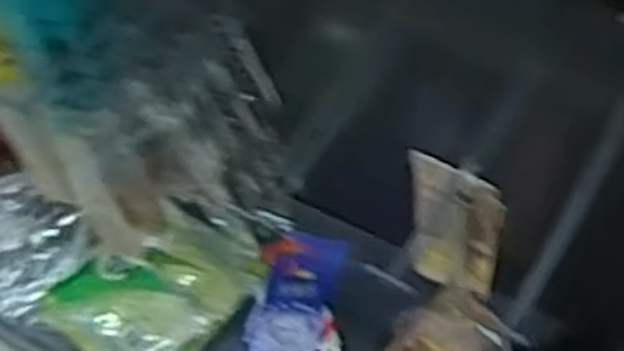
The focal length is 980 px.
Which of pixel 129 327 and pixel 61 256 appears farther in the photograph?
pixel 61 256

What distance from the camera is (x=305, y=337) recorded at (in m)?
1.465

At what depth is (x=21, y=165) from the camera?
5.539 ft

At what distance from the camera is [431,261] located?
38.48 inches

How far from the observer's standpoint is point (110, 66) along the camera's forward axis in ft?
3.377

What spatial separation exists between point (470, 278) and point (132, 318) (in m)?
0.702

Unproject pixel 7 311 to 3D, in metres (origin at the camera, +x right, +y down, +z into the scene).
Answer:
(-0.463, 0.209, 1.592)

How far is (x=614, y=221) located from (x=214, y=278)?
60.2 cm

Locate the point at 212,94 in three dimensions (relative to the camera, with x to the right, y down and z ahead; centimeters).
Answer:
(-8.9, -7.4, 91.4)

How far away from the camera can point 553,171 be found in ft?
3.479

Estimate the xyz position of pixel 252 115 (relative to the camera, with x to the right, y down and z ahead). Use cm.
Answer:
(-5.4, -5.6, 93.1)

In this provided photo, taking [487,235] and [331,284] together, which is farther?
[331,284]

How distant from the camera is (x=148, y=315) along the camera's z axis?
1496 mm

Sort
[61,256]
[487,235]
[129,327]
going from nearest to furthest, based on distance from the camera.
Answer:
[487,235] → [129,327] → [61,256]

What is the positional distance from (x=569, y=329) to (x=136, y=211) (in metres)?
0.591

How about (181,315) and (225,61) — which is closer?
(225,61)

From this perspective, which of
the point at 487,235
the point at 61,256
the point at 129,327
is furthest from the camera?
the point at 61,256

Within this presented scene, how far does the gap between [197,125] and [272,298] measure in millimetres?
640

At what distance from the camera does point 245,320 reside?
4.943ft

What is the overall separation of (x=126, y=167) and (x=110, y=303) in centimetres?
31.4

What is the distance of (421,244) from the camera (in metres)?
0.968

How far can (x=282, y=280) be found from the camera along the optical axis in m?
1.524

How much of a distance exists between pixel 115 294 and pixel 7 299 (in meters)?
0.208
